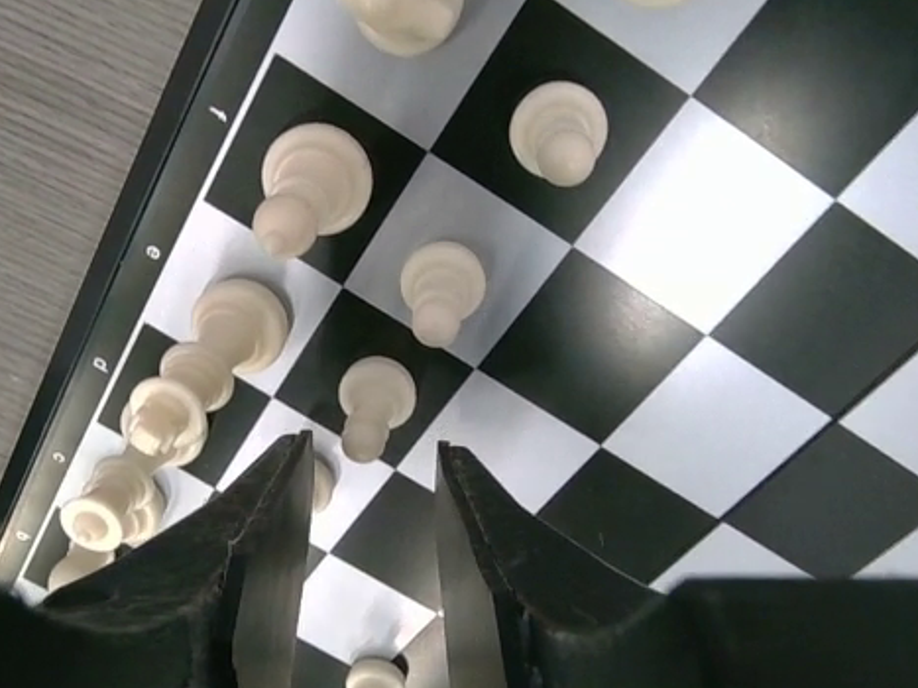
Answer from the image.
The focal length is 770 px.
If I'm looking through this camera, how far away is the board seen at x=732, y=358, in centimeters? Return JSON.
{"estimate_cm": 14.7}

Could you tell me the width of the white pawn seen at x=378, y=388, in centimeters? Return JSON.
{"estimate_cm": 1.4}

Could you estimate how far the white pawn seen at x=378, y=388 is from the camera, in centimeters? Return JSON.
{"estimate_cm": 15.3}

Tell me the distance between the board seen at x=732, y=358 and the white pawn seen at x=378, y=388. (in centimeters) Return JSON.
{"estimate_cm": 6.8}

